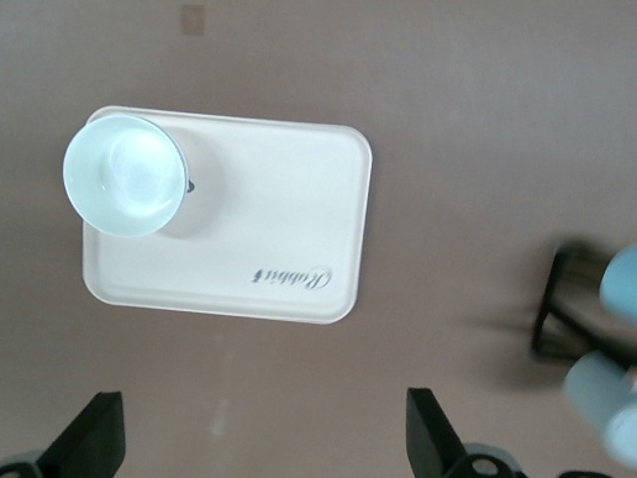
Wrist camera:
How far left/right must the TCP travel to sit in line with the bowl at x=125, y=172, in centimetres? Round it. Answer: 17 cm left or so.
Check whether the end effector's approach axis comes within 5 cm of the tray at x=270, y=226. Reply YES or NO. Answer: YES.
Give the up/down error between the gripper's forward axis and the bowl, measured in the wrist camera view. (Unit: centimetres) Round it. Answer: Shift 8 cm up to line up.
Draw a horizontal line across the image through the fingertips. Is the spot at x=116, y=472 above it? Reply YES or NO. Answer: NO.
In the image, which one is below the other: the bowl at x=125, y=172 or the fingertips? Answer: The fingertips appear below the bowl at x=125, y=172 in the image.
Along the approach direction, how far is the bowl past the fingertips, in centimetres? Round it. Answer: 35 cm along the approach axis.
